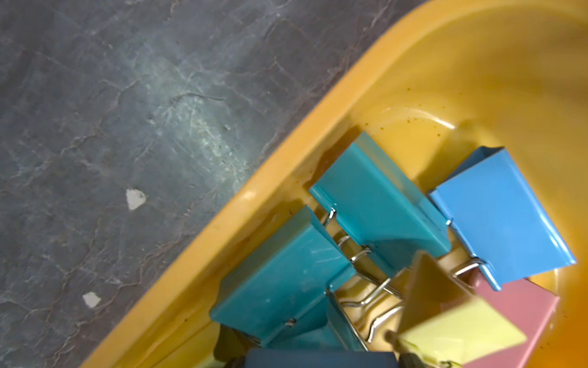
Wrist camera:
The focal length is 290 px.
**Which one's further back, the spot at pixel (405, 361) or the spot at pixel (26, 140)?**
The spot at pixel (26, 140)

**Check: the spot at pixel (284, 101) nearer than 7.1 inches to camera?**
Yep

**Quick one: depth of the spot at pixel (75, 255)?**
Roughly 5.4 inches

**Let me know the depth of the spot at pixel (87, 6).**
Roughly 5.1 inches

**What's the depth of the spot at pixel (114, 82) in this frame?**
Roughly 5.1 inches

